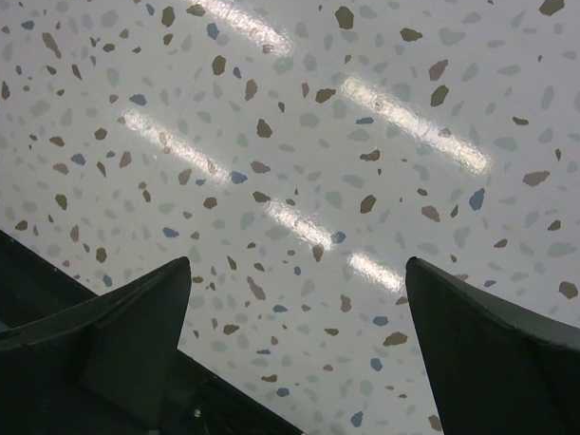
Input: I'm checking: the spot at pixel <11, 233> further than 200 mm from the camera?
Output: yes
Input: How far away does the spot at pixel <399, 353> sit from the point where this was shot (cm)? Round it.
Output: 39 cm
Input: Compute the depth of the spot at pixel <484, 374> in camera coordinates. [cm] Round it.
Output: 8 cm
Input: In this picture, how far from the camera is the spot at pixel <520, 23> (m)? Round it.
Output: 0.31 m
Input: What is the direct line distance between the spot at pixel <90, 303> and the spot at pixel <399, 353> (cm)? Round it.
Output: 36 cm
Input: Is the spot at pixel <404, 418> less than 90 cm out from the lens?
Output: yes
